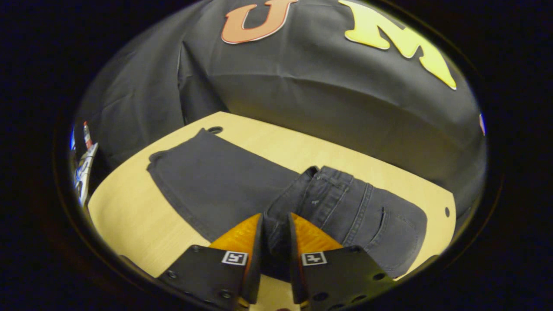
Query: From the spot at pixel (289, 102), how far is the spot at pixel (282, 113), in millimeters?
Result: 52 mm
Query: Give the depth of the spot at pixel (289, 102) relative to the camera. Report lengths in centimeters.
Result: 40.9 cm
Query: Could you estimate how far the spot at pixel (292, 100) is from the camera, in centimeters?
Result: 40.1 cm
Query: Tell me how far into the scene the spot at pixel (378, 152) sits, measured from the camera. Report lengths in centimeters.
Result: 34.2 cm
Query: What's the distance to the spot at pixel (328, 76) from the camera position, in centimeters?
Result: 30.4 cm
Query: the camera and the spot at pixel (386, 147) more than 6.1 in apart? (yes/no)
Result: yes
